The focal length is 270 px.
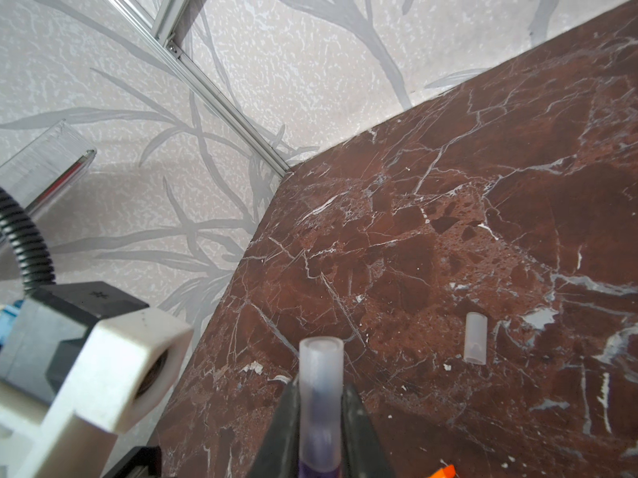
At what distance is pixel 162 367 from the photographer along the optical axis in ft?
0.332

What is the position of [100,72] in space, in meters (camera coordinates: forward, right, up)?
(0.532, -0.434, 0.308)

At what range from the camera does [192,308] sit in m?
0.607

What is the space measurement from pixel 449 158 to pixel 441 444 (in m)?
0.305

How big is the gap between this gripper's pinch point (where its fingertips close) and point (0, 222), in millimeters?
135

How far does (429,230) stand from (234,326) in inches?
14.31

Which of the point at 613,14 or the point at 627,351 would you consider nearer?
the point at 627,351

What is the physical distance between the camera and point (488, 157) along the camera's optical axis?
12.58 inches

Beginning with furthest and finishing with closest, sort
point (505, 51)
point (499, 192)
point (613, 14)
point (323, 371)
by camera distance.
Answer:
point (505, 51)
point (613, 14)
point (499, 192)
point (323, 371)

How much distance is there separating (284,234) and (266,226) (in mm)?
108

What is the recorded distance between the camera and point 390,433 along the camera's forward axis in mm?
226

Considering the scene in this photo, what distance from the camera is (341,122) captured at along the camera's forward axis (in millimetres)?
621

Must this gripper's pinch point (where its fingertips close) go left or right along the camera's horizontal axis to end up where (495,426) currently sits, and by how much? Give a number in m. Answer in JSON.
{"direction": "right", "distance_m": 0.123}

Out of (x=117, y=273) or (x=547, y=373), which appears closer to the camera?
(x=547, y=373)

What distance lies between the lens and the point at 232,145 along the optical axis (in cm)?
71.4

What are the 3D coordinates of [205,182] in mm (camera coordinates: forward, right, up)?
(654, -277, 128)

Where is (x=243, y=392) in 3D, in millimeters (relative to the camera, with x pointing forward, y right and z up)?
(373, -106, -201)

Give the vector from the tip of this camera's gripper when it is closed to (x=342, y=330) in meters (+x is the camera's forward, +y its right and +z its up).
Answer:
(0.225, 0.028, -0.050)

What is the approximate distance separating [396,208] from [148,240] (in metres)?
0.503

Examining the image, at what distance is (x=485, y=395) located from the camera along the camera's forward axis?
200 millimetres

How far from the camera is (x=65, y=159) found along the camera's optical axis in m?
0.395

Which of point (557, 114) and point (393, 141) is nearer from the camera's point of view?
point (557, 114)

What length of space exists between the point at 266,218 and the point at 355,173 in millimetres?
260

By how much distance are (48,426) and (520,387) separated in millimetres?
253

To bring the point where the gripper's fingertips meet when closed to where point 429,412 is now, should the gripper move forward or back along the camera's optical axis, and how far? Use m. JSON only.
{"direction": "forward", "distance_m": 0.122}

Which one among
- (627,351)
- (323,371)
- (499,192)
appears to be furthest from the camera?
(499,192)

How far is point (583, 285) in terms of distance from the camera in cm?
19.8
